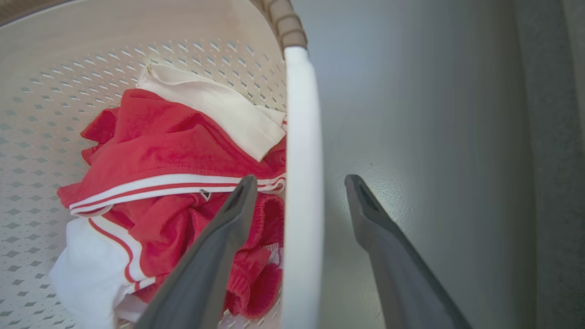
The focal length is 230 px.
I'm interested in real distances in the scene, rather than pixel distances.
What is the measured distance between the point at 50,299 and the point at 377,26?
1.363 ft

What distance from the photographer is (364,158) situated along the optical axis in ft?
0.788

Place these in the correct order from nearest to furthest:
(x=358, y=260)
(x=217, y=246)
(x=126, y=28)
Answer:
(x=217, y=246), (x=126, y=28), (x=358, y=260)

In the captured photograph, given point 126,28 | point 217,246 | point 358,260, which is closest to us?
point 217,246

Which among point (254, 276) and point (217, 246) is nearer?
point (217, 246)

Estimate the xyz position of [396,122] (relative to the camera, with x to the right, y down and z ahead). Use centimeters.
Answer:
(11.2, -4.4, 24.0)

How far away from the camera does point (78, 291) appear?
16.1 centimetres

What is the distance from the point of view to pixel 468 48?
230 millimetres

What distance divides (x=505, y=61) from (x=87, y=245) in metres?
0.407

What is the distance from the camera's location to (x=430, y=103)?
23.4 cm

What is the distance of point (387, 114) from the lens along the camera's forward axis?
0.243 meters

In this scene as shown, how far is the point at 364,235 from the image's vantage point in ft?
0.274

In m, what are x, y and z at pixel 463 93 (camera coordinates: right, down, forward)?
(0.177, -0.073, 0.227)

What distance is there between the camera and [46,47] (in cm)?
14.5

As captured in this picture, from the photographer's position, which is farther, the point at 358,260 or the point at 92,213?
the point at 358,260

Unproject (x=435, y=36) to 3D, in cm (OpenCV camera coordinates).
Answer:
(15.8, -14.1, 24.1)

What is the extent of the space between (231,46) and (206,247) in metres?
0.141

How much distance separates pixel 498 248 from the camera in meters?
0.199

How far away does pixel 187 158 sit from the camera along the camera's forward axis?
0.162m

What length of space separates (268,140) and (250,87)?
4.5cm

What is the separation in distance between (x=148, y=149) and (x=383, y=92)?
233 millimetres

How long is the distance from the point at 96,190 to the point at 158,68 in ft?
0.348

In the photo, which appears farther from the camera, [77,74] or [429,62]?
[429,62]
